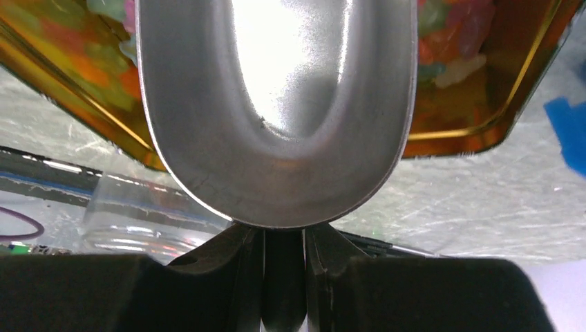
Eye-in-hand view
Which is farther away in this picture, the point at x=372, y=245 or the point at x=407, y=65? The point at x=372, y=245, it's more distant.
Tell me how far into the scene the point at x=539, y=148 sits, measured from the camera. Roughly 0.20m from the viewpoint.
What's the distance to the point at x=59, y=241 from the camera position? It's 0.60m away.
For the point at x=502, y=241 and the point at x=282, y=240, whose distance to the camera is larger? It would be the point at x=502, y=241.
Guess how far the point at x=552, y=155 is from the lens. Estimated at 0.21m.
How far are the point at x=407, y=65 and the point at x=372, y=245 from each other? Around 0.37m, point to point.
How far apart are the point at x=539, y=148 and the point at x=59, y=241 in real space, point to point? Approximately 0.78m.
